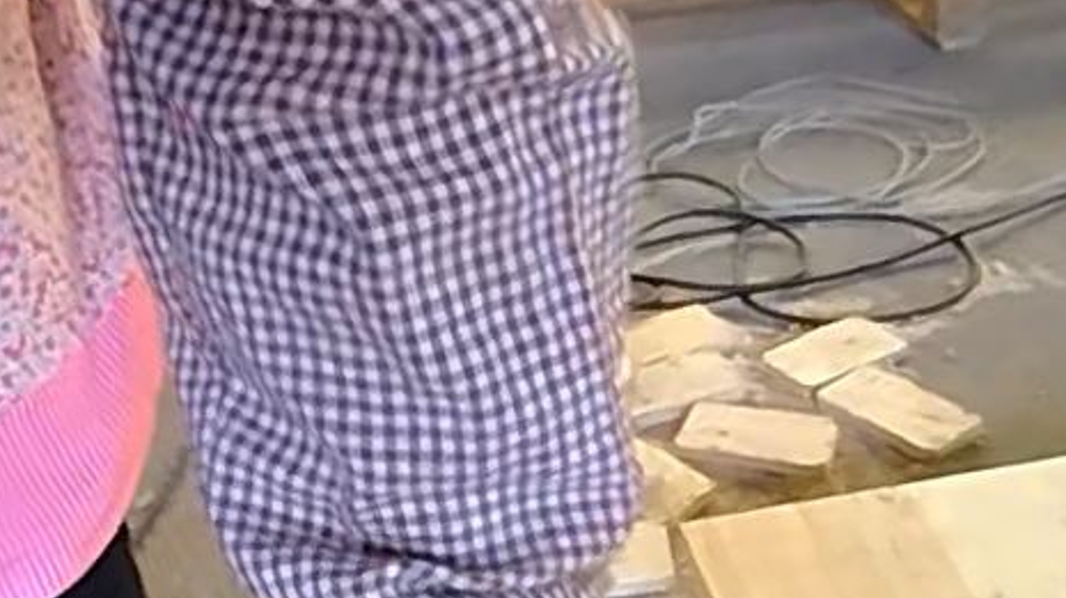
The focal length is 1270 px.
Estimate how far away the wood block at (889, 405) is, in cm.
123.5
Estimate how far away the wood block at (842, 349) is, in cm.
131.8
